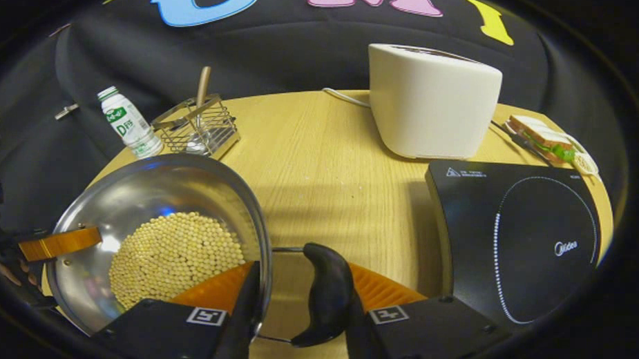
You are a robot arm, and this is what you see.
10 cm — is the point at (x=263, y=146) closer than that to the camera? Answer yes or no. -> no
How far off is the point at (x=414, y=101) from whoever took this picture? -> approx. 18.1 cm
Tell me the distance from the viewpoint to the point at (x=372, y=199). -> approx. 21.5 cm
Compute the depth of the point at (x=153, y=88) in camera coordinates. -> approx. 47.7 cm
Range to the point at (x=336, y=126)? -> approx. 33.0 cm
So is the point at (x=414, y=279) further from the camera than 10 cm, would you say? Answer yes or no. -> yes
